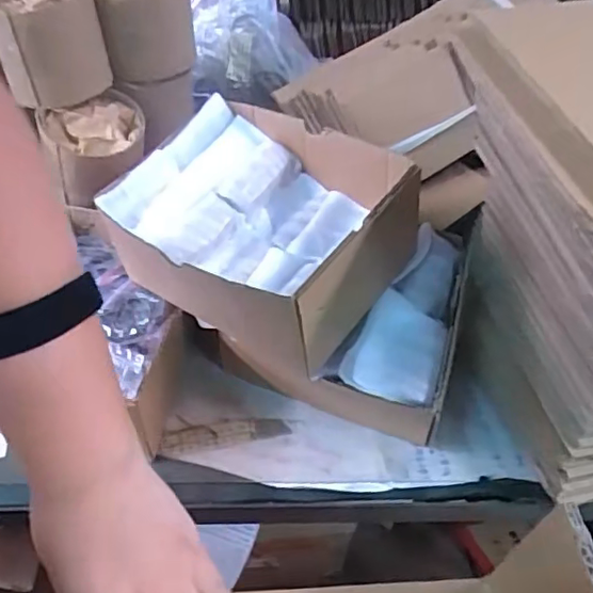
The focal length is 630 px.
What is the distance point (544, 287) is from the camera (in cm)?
48.2

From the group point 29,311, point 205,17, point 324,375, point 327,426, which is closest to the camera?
point 29,311

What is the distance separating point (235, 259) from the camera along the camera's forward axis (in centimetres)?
49.3

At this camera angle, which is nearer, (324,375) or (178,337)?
(324,375)

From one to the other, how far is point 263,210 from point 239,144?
63 millimetres

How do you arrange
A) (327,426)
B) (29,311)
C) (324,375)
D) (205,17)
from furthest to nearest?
(205,17) → (327,426) → (324,375) → (29,311)

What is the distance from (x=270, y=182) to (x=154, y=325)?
0.152 metres

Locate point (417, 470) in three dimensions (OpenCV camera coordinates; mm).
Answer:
(97, 141, 521)

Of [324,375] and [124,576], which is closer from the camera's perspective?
[124,576]

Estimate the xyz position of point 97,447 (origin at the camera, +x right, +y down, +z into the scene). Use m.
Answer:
(-0.101, 0.077, 0.316)

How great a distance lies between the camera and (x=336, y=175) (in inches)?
20.46

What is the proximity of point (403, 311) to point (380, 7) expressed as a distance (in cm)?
46.3

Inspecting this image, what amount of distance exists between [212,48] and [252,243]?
30.1 cm

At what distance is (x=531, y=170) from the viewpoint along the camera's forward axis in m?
0.422

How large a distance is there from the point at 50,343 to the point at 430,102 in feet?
1.522

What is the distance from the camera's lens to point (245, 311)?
1.398 ft

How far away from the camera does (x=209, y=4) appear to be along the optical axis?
0.680m

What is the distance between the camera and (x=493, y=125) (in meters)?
0.471

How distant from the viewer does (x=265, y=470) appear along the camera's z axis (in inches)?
20.36

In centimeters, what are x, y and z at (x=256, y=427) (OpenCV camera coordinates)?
(-3.4, 11.1, 53.9)

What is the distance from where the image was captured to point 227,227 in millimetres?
484
